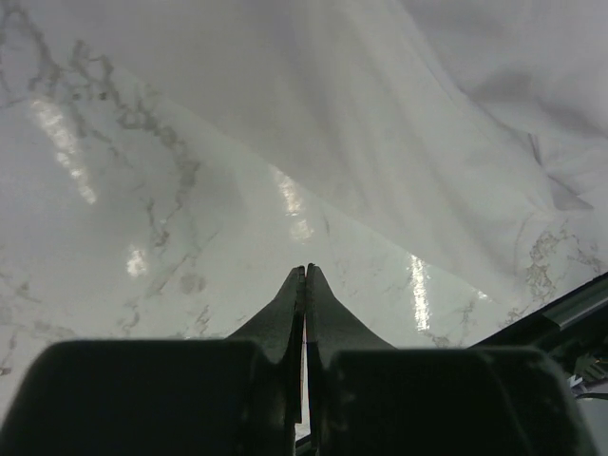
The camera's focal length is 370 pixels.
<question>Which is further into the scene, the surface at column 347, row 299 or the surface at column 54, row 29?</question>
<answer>The surface at column 347, row 299.</answer>
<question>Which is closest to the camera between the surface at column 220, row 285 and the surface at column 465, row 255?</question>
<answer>The surface at column 220, row 285.</answer>
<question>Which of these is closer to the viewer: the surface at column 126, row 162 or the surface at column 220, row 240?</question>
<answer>The surface at column 126, row 162.</answer>
